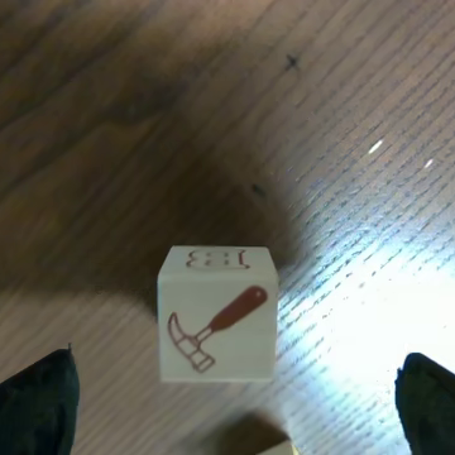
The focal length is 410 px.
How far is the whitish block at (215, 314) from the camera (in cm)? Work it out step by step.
Actual span: about 2.9 cm
Edges: (159, 314), (276, 314)
Span in the image = 276 - 159 = 117 px
Distance = focal length * actual span / span in the image = 410 * 2.9 / 117 = 10.2 cm
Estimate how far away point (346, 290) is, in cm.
13.5
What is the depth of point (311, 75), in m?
0.121
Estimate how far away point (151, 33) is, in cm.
11.8
